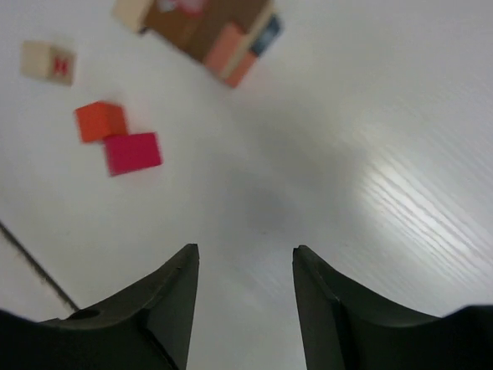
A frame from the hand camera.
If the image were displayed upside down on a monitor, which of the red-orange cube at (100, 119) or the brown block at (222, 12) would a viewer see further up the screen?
the red-orange cube
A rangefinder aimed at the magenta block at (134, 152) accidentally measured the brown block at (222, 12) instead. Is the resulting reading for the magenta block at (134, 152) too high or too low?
too low
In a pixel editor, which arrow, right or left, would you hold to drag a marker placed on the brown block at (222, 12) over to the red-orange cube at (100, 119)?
left
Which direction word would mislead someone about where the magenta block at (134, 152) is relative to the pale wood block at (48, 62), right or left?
left
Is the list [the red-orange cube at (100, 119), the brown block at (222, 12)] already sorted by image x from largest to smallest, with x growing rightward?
no
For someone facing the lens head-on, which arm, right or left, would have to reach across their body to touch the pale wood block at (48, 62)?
left
